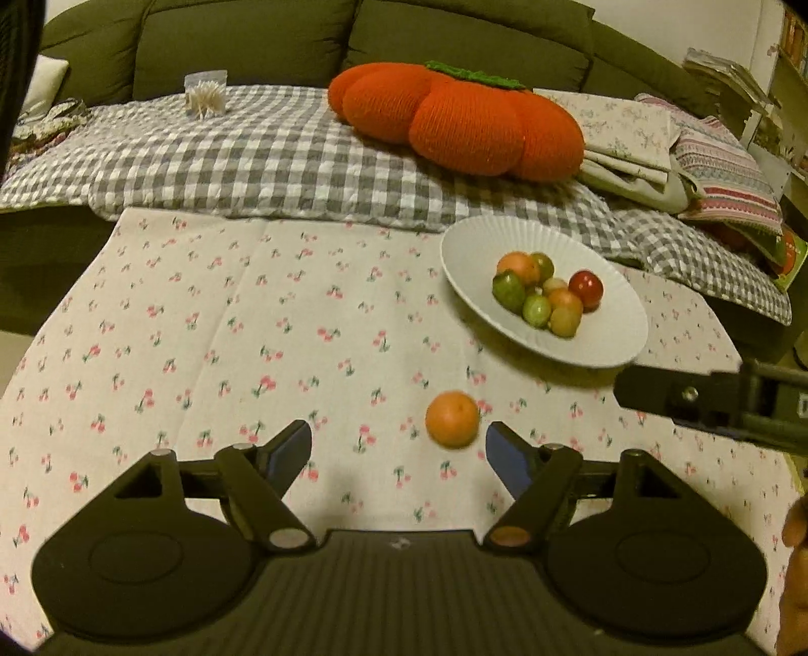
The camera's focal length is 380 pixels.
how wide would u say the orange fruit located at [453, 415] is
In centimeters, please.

approximately 3.4cm

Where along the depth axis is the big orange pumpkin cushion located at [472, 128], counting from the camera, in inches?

approximately 13.9in

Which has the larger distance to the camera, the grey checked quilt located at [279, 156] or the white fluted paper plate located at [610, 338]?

the grey checked quilt

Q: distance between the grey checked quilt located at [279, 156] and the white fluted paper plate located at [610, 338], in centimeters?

approximately 39.3cm

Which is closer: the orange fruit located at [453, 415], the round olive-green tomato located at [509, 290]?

the orange fruit

